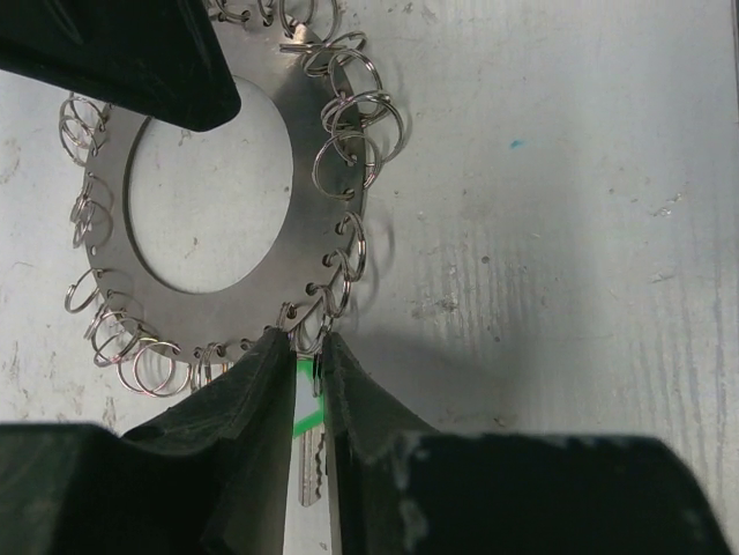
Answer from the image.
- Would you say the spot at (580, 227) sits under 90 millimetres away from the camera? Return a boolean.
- False
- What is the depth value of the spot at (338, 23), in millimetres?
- 173 millimetres, roughly.
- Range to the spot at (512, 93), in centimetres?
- It's roughly 15.0 centimetres from the lens.
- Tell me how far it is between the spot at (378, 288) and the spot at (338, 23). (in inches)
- Straight line: 3.7 inches.
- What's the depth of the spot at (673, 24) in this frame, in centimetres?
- Close to 13.6 centimetres.
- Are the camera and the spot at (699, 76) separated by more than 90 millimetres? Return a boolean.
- True
